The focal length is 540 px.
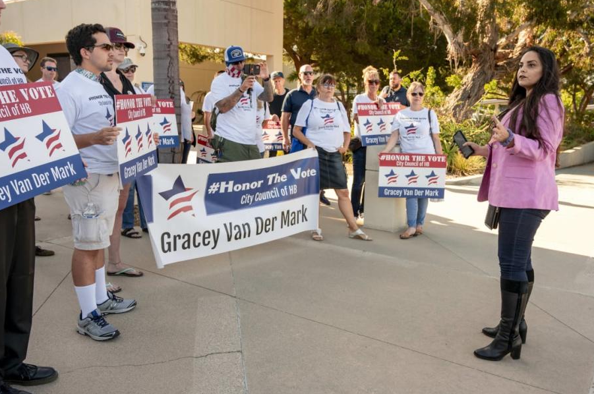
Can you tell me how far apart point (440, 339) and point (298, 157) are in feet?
9.62

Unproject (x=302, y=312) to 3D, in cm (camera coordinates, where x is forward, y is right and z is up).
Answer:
(425, 5, -91)

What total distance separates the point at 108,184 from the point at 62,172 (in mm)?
828

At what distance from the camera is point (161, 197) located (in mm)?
4873

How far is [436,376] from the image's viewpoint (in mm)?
3324

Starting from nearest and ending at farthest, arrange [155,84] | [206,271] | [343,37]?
[206,271] < [155,84] < [343,37]

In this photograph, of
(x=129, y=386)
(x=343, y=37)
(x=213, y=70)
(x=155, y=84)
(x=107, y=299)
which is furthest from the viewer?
(x=213, y=70)

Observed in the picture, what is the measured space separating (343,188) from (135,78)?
439 inches

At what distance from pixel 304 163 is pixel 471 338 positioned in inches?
118

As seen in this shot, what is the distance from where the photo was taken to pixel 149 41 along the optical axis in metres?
15.7

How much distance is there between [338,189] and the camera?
6.52 m

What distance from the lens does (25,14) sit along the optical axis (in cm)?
1839

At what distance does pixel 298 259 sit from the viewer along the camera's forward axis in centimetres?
566

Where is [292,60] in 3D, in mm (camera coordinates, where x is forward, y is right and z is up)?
(30182, -262, 7673)

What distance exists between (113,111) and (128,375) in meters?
1.81

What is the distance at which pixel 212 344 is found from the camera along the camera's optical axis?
12.0ft

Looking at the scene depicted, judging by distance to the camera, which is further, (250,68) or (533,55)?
(250,68)

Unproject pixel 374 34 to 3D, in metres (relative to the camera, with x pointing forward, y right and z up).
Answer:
(23.51, 3.36, 7.09)

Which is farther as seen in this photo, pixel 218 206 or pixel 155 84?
pixel 155 84

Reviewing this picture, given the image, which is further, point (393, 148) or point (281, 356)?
point (393, 148)

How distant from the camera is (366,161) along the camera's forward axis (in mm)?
7473

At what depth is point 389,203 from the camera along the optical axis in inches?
280

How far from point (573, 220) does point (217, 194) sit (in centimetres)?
563
